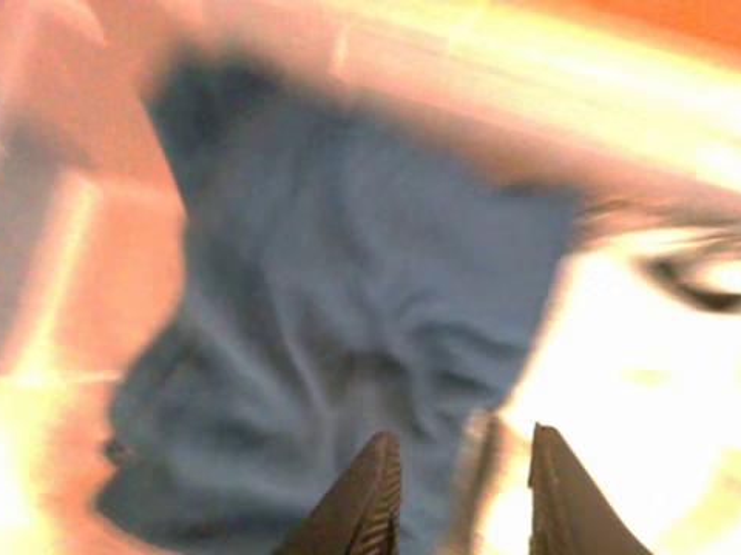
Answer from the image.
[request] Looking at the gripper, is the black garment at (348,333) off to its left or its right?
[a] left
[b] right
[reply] a
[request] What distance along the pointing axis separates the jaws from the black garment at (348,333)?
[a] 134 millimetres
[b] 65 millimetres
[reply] a
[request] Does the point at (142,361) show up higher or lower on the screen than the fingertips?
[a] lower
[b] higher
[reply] b
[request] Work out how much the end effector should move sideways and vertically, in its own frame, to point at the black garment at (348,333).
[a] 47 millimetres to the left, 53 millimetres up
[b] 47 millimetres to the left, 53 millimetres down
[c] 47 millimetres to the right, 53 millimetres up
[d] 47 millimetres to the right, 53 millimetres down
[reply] b
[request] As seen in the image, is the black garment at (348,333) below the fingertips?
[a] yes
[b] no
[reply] b
